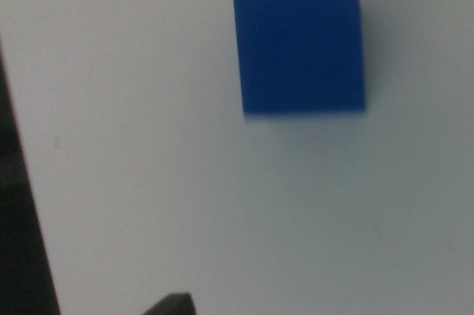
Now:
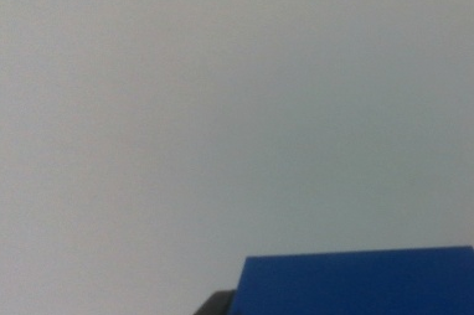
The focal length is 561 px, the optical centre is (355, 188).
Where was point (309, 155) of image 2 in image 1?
out of view
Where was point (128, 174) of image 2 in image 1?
out of view
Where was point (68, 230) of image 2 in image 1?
out of view
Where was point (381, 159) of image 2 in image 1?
out of view
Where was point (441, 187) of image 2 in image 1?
out of view
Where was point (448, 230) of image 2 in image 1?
out of view
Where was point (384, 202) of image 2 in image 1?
out of view
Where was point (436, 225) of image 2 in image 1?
out of view
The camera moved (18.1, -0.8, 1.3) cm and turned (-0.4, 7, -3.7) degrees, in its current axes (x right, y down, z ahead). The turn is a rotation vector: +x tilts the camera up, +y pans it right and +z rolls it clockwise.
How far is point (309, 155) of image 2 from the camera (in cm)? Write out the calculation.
In image 1: out of view, so can't triangulate
Estimated depth ≈ 26.7 cm
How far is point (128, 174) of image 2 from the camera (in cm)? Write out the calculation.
In image 1: out of view, so can't triangulate
Estimated depth ≈ 26.1 cm
